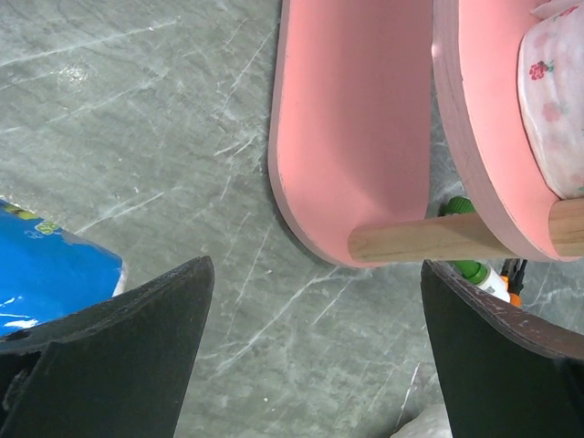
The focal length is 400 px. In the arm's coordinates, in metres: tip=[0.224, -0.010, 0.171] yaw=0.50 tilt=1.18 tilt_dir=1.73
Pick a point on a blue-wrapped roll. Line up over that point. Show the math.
Blue-wrapped roll: at (27, 273)
Where the gripper would land: (176, 276)
Error right in the image ≈ -0.085 m
Error up in the image ≈ -0.004 m
Image right, in the arm's axes = (cos(yaw), sin(yaw)) = (cos(0.50), sin(0.50)) = (0.878, 0.479)
Image up, in the arm's axes = (-sin(yaw), cos(yaw)) = (-0.479, 0.878)
Move = error right * image right + error up * image up = -0.085 * (0.878, 0.479) + (-0.004) * (-0.479, 0.878) = (-0.073, -0.044) m
Goal = tip + move = (0.224, -0.010) + (-0.073, -0.044) = (0.151, -0.054) m
Length of the move = sqrt((-0.073)^2 + (-0.044)^2) = 0.085 m
Lined up before moving (within 0.02 m)? 0.085 >= 0.02, so no
